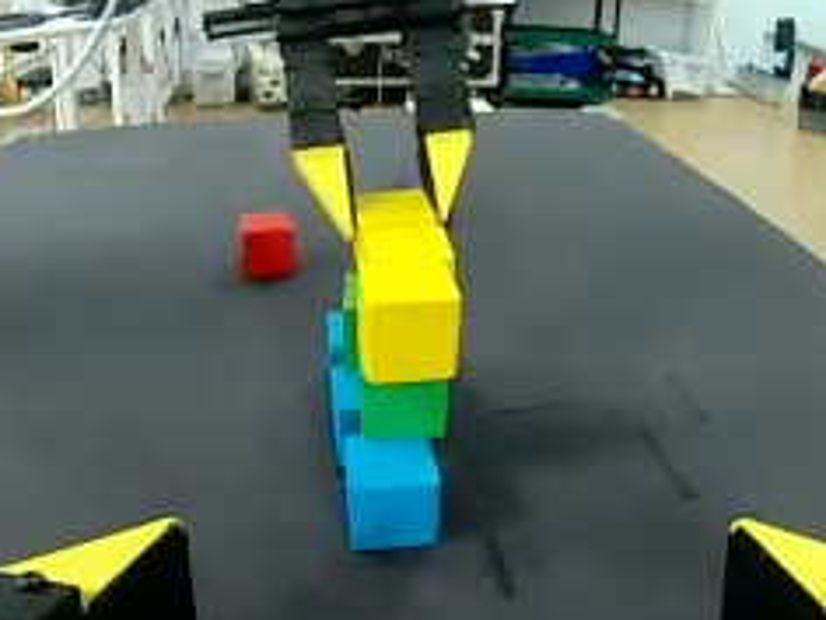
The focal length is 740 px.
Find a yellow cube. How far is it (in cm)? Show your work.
Location: (411, 299)
Edge pixels: (409, 257), (409, 380)
Size in pixels = 380 − 257 = 123 px
Real size ≈ 4.0 cm
Depth = focal length × real size ÷ size in pixels = 740 × 4.0 ÷ 123 = 24.1 cm
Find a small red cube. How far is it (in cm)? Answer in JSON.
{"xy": [271, 236], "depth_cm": 42.1}
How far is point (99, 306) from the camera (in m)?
0.382
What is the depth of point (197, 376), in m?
0.331
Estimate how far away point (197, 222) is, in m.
0.492
